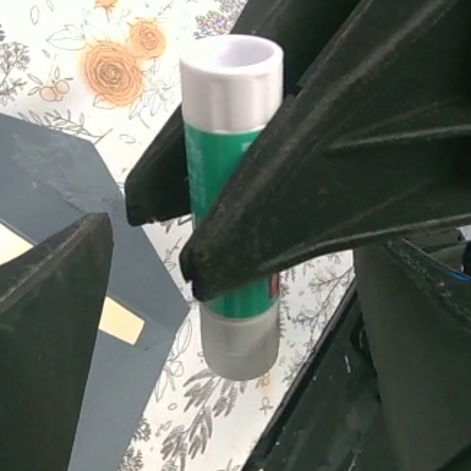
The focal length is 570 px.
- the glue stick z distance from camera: 10 cm.
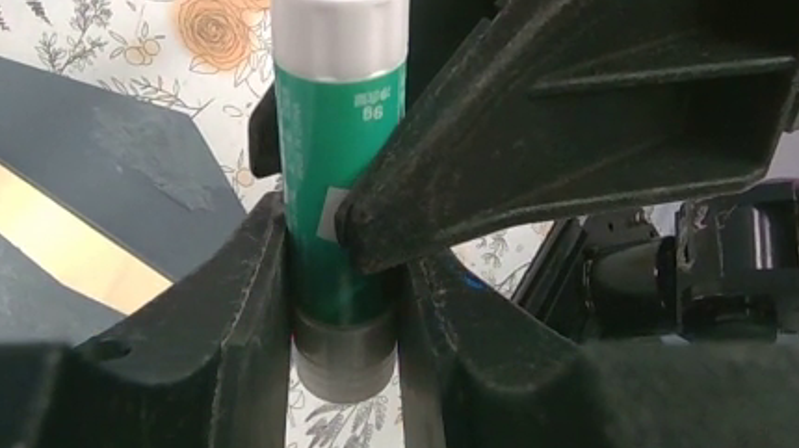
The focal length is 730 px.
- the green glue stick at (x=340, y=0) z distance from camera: 9 cm.
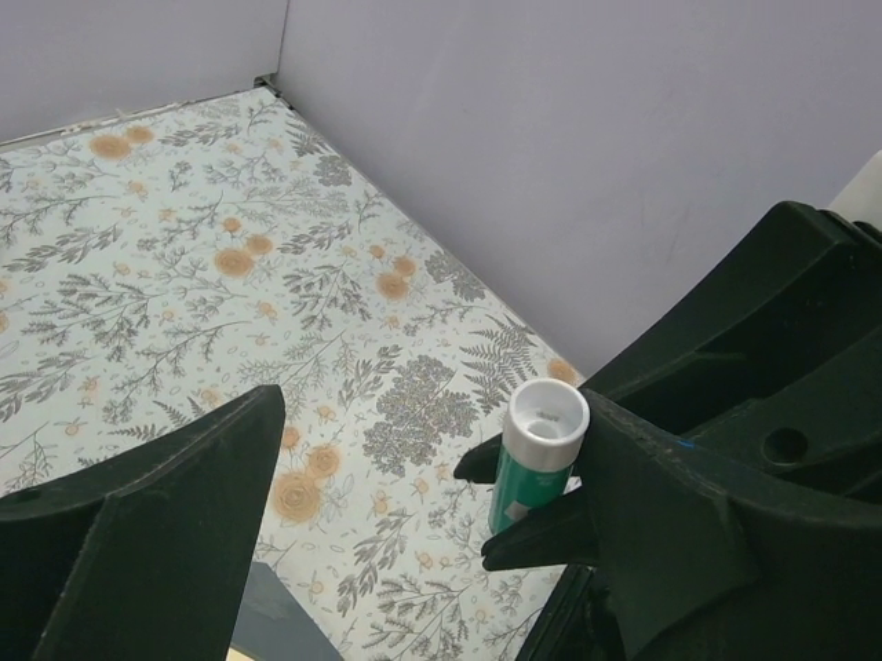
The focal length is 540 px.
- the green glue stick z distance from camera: 13 cm.
